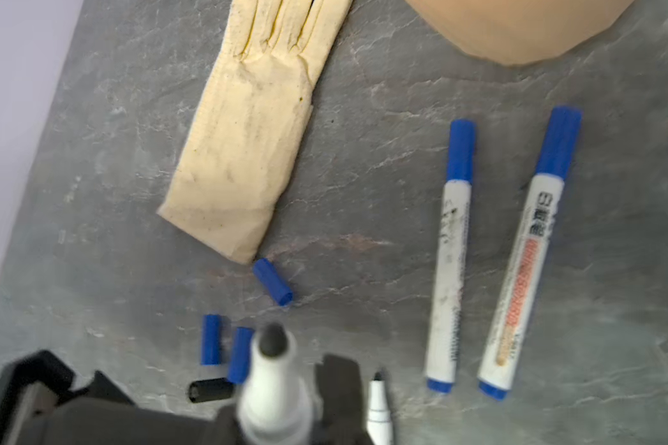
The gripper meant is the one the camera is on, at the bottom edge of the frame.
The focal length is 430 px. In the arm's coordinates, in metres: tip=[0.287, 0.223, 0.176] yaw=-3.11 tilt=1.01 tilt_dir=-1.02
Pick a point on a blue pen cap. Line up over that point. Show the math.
Blue pen cap: pixel (564, 116)
Spot straight below the gripper: (280, 429)
Gap right in the image: about 0.061 m
Gap up in the image: about 0.117 m
Image right, in the arm's axes = (cos(yaw), sin(yaw)) = (cos(-3.11), sin(-3.11)) = (-1.000, -0.032)
Image up, in the arm's axes = (-sin(yaw), cos(yaw)) = (0.032, -1.000)
Move = gap right * image right + gap up * image up = 0.061 * (-1.000, -0.032) + 0.117 * (0.032, -1.000) = (-0.057, -0.119) m
Target = tip + move = (0.287, 0.223) + (-0.057, -0.119) = (0.230, 0.104) m
Distance to move = sqrt((-0.057)^2 + (-0.119)^2) = 0.132 m
Lined up before the move (within 0.02 m)? 0.132 >= 0.02, so no
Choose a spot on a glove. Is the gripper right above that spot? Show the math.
Glove: pixel (241, 148)
Spot straight below the gripper: (280, 429)
Gap right in the image: about -0.161 m
Gap up in the image: about 0.165 m
Image right, in the arm's axes = (cos(yaw), sin(yaw)) = (cos(-3.11), sin(-3.11)) = (-1.000, -0.032)
Image up, in the arm's axes = (-sin(yaw), cos(yaw)) = (0.032, -1.000)
Move = gap right * image right + gap up * image up = -0.161 * (-1.000, -0.032) + 0.165 * (0.032, -1.000) = (0.166, -0.160) m
Target = tip + move = (0.287, 0.223) + (0.166, -0.160) = (0.453, 0.063) m
Distance to move = sqrt(0.166^2 + (-0.160)^2) = 0.231 m
Lined up (within 0.02 m)? 0.231 >= 0.02, so no
